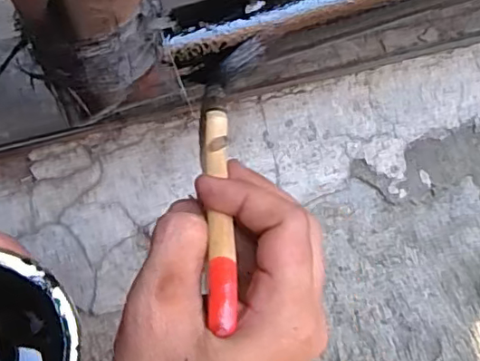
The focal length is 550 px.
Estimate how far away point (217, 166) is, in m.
0.245
